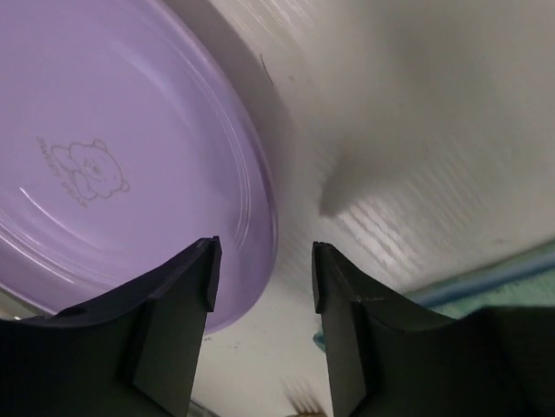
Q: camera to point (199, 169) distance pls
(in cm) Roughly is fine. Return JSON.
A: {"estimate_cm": 16}
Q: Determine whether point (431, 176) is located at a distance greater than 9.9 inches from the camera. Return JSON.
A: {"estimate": false}
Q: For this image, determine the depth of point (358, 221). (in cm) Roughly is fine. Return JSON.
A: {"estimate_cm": 16}
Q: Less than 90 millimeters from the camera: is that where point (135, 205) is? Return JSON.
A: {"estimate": false}
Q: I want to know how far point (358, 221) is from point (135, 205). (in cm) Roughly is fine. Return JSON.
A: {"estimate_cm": 11}
